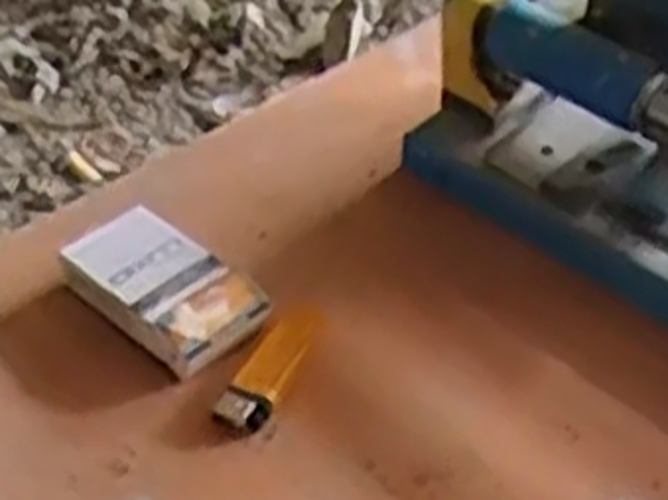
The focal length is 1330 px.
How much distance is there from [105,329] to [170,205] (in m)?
0.10

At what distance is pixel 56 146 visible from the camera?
789 millimetres

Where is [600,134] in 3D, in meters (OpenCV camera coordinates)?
(0.136, -0.059, 0.671)

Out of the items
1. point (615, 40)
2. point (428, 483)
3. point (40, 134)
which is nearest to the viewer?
point (428, 483)

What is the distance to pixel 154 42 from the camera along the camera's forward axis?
0.85m

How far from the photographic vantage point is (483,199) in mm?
689

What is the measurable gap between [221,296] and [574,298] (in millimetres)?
171

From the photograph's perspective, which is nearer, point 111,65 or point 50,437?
point 50,437

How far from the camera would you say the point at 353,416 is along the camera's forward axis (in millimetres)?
598

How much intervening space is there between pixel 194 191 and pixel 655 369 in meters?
0.26

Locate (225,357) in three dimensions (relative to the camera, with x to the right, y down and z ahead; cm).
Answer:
(-4.8, 4.8, 60.1)

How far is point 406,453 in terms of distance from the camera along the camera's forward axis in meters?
0.58

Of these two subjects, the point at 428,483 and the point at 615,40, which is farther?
the point at 615,40

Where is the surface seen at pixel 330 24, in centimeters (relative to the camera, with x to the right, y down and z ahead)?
(-0.2, -14.4, 84.1)

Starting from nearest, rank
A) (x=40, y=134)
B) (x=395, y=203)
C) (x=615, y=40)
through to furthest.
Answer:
1. (x=615, y=40)
2. (x=395, y=203)
3. (x=40, y=134)

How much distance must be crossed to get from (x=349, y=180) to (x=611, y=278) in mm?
152

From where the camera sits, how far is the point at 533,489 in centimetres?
57.2

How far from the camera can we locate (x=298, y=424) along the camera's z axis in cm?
59.2

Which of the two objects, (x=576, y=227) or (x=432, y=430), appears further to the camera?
(x=576, y=227)

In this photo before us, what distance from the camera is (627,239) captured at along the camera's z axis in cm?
64.5

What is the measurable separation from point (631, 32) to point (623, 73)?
0.071 ft

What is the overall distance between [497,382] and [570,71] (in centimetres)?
15.6

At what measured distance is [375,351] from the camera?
0.62 m
